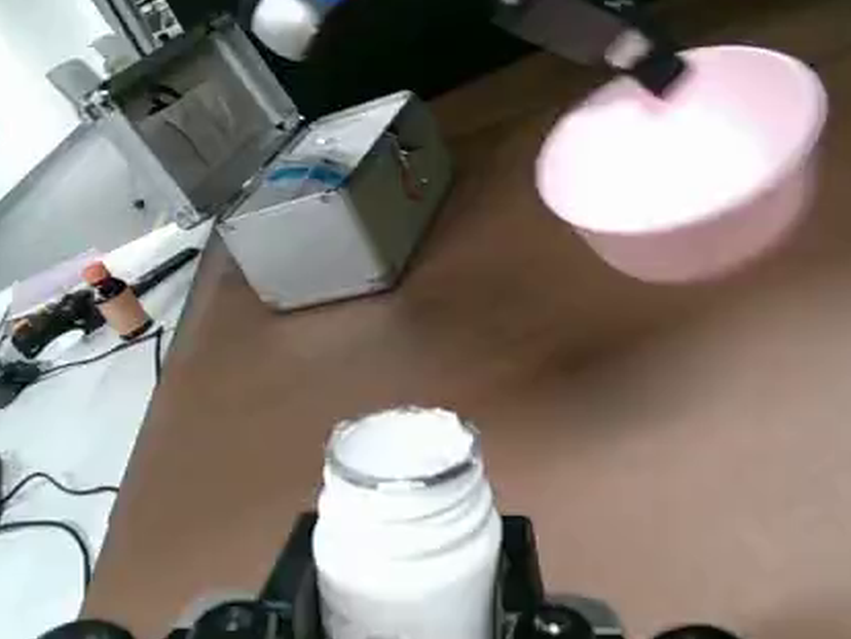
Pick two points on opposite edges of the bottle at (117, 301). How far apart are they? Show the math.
Physical size ≈ 10.7 cm
Endpoints: (91, 263), (140, 336)
Size in the image = √((140 - 91)² + (336 - 263)²) = 88 px
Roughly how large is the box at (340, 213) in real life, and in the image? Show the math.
Physical size ≈ 28.1 cm
Endpoints: (260, 294), (432, 121)
Size in the image = √((432 - 260)² + (294 - 121)²) = 244 px
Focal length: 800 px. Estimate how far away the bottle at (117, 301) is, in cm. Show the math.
Depth = focal length · physical size / size in the image = 800 · 10.7 / 88 = 97.3 cm
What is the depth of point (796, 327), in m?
0.520
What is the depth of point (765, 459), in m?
0.444
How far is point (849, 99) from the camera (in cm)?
74.6
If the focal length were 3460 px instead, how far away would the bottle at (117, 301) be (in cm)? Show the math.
Depth = focal length · physical size / size in the image = 3460 · 10.7 / 88 = 420.7 cm
